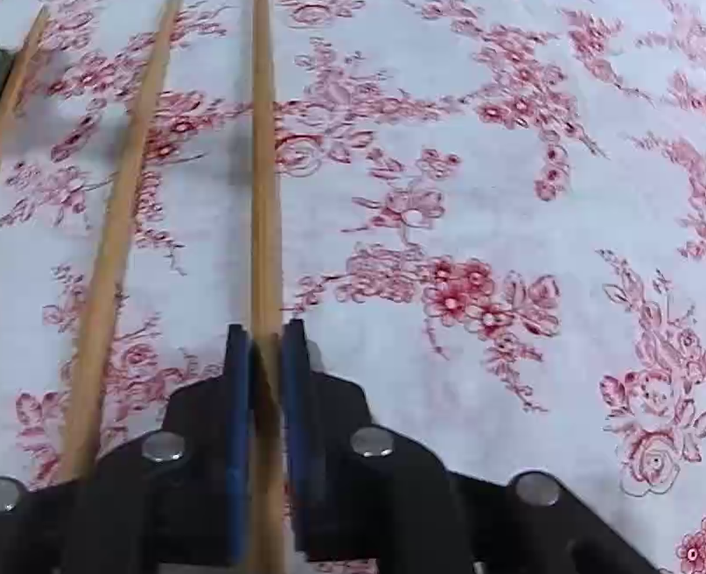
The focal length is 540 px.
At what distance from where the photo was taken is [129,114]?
0.17m

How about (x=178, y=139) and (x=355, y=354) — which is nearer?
(x=355, y=354)

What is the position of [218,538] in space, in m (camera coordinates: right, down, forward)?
(-0.018, 0.037, 0.070)

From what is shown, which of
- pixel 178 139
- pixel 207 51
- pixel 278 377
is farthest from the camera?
pixel 207 51

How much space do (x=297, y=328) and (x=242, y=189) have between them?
6.0 cm

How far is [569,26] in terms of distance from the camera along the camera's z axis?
22.0 centimetres

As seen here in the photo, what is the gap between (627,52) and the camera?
21.6 cm

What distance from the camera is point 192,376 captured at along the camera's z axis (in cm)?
13.0

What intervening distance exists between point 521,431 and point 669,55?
0.683ft

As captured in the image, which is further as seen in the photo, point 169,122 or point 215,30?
point 215,30

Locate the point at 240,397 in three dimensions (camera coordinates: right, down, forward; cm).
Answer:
(-2.0, 2.1, 9.7)

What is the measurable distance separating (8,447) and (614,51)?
0.28 metres

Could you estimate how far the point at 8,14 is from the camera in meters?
0.20

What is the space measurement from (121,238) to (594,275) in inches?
5.58

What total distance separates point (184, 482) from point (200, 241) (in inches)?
3.36

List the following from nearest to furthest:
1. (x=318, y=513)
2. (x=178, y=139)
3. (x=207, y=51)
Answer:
(x=318, y=513) → (x=178, y=139) → (x=207, y=51)

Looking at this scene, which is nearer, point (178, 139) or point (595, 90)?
point (178, 139)

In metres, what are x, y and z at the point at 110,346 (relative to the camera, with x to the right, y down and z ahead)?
(-0.062, 0.017, 0.130)

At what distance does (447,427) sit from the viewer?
0.423 ft

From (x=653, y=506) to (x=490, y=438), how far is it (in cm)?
5.3

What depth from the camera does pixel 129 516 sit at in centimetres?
6.5

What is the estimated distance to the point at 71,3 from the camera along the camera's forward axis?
0.20 m

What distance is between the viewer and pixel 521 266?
153 millimetres
